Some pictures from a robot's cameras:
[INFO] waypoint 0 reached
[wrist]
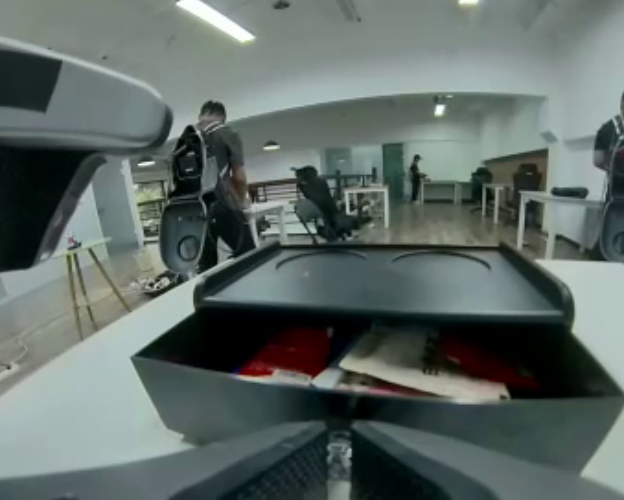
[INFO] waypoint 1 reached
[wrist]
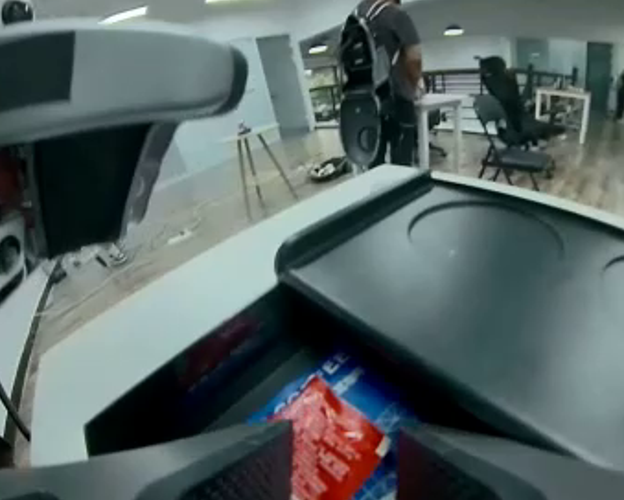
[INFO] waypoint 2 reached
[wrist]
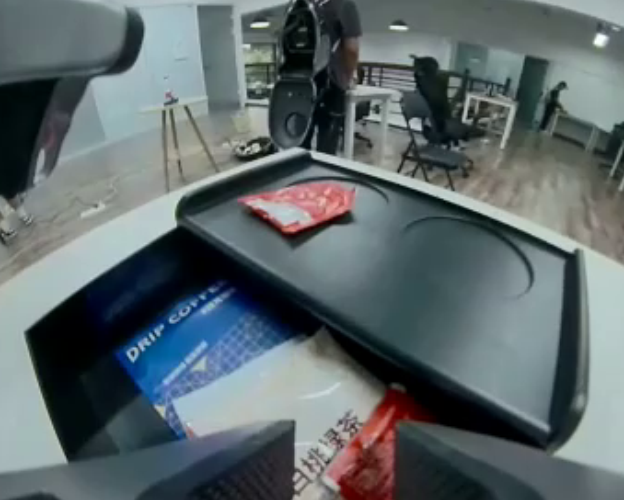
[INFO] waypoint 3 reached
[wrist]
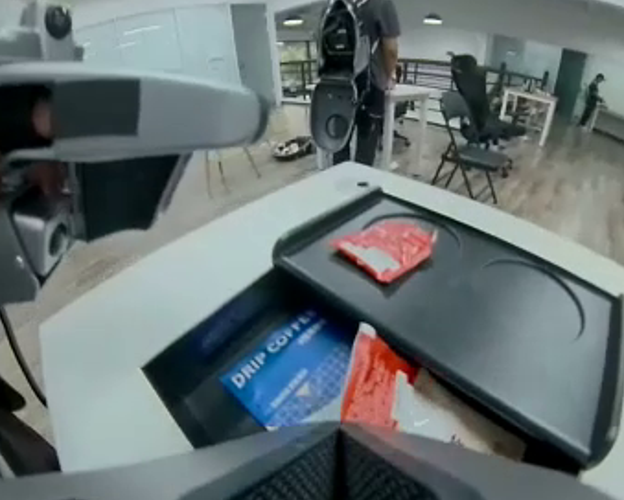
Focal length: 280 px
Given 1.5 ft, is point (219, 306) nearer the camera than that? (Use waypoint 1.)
Yes.

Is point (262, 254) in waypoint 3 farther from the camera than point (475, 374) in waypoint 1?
Yes.

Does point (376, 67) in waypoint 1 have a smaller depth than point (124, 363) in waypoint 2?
No.

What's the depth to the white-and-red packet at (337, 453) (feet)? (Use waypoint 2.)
0.3 ft.

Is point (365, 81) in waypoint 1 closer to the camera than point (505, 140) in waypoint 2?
Yes.

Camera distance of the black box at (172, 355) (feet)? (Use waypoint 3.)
0.6 ft.

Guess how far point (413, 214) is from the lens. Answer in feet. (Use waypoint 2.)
0.6 ft.

